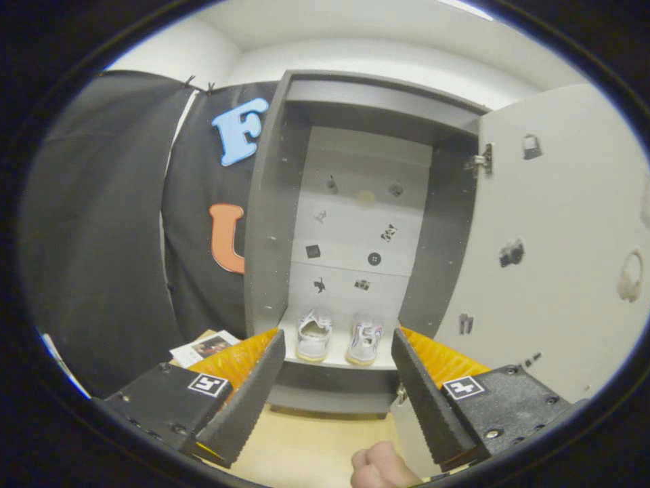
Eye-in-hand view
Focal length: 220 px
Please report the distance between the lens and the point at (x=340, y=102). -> About 30.6 centimeters from the camera.
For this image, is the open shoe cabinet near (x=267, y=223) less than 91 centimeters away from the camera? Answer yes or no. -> yes
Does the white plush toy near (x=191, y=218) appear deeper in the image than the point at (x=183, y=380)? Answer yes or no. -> I don't see the white plush toy anywhere in the frame.
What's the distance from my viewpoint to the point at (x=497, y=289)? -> About 23.1 centimeters.
